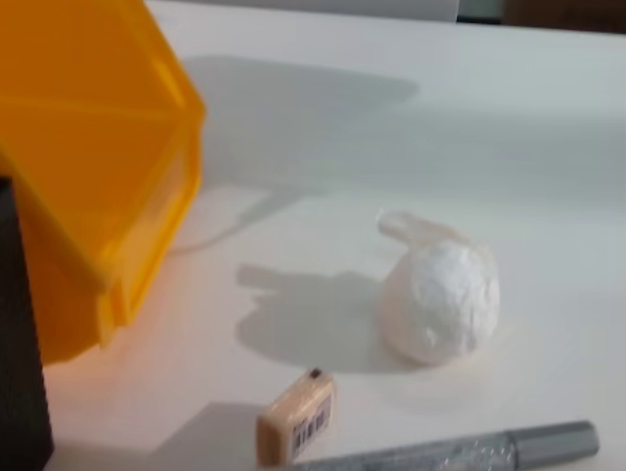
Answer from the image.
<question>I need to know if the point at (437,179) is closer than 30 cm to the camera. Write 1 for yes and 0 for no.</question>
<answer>0</answer>
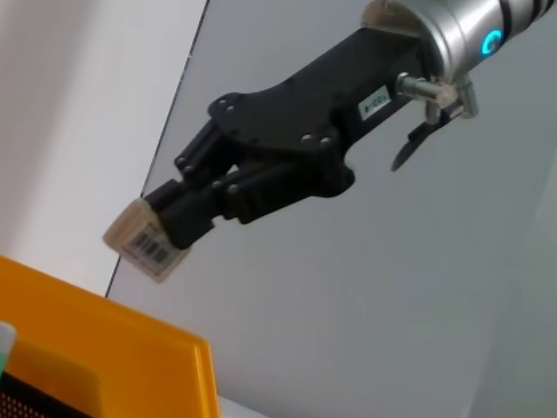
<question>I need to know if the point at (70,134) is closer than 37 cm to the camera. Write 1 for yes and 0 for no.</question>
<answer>0</answer>
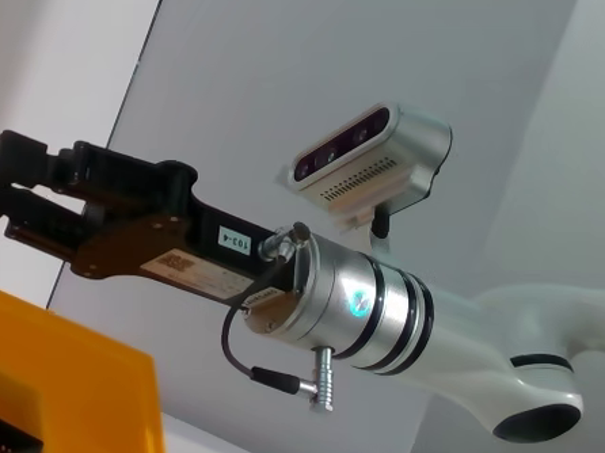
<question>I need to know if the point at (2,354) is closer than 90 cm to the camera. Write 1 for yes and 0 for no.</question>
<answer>1</answer>
